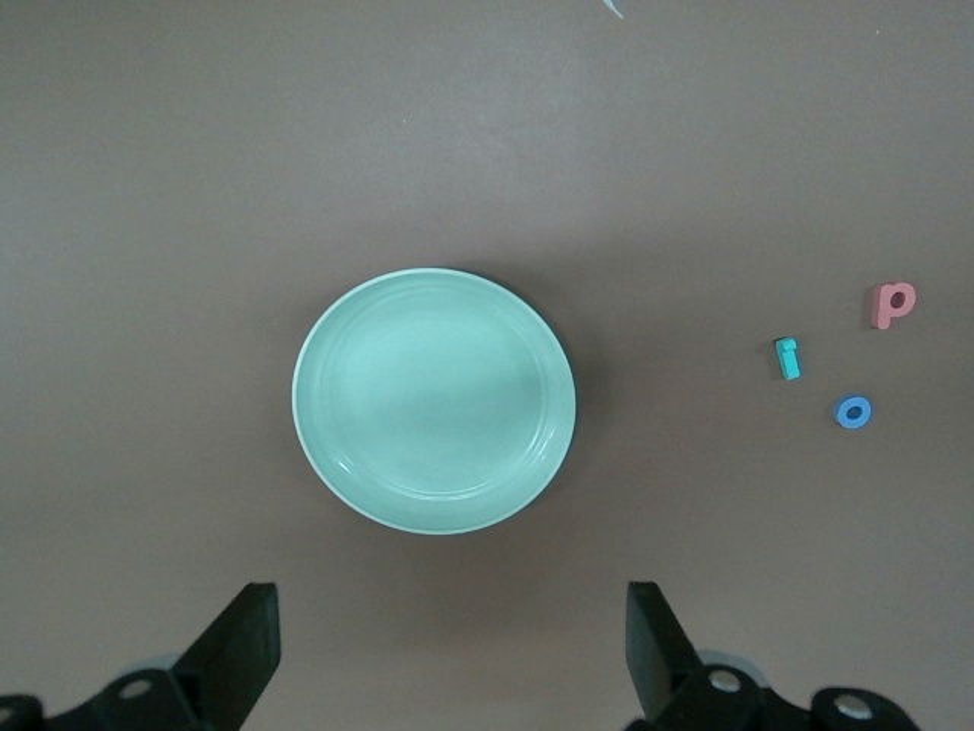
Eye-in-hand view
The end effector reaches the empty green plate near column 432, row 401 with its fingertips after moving 3 centimeters to the left, 2 centimeters up and 27 centimeters forward.
